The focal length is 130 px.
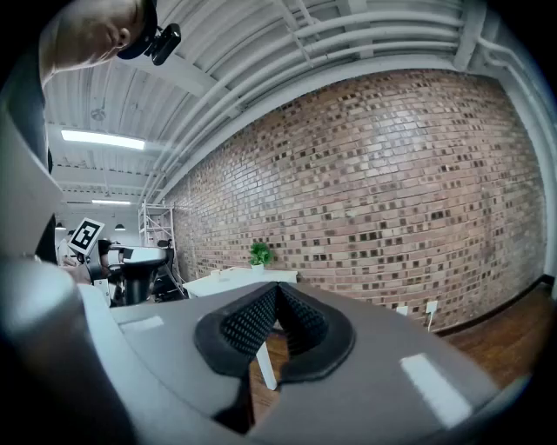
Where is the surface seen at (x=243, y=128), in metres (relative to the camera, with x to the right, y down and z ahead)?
(-0.426, -1.098, 1.367)

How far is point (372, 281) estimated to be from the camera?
76.6cm

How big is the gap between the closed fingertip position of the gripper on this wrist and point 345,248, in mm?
913

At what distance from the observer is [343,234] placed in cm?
87.6

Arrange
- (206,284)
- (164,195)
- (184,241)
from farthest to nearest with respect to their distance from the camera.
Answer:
1. (164,195)
2. (184,241)
3. (206,284)

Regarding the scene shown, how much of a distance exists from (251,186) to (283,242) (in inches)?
25.49

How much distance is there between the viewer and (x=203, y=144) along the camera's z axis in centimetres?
184.6

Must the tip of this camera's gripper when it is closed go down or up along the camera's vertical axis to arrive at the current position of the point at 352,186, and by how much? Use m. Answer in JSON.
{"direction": "up", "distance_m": 0.286}

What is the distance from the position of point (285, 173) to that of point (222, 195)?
871 millimetres

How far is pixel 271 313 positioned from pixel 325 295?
0.153 feet

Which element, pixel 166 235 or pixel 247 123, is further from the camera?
pixel 166 235

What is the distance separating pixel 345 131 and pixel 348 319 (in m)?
1.172

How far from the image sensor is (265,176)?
120.7 centimetres

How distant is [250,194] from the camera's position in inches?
51.12

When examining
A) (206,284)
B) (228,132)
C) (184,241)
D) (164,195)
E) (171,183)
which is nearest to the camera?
(206,284)

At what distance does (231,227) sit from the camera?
1437 mm

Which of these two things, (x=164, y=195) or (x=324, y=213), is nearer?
(x=324, y=213)

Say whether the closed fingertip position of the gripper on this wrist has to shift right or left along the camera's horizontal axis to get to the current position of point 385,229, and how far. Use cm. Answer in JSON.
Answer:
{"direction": "right", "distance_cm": 71.7}

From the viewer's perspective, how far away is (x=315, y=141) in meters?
0.960

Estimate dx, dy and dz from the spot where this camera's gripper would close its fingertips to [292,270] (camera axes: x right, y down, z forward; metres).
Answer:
(0.127, 0.384, 0.966)

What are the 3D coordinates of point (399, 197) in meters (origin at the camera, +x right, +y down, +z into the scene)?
(0.791, -0.144, 0.683)

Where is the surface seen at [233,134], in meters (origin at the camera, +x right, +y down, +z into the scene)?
(-0.570, -1.080, 1.448)

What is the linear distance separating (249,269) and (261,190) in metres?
0.801

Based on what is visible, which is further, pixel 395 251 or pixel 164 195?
pixel 164 195

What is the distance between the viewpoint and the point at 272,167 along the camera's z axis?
1.164 m

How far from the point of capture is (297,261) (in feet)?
3.460

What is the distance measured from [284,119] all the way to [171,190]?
300.8 cm
